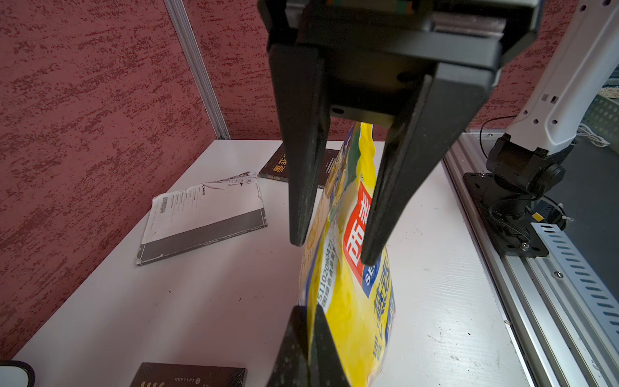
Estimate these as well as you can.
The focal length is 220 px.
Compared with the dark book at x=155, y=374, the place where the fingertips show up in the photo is higher.
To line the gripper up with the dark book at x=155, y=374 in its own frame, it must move 23.8 centimetres down.
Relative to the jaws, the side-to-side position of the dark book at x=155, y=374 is 19.7 centimetres to the left.
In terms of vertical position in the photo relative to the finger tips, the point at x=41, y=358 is further down.
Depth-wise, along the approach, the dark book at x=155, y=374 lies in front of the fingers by 9.0 centimetres.
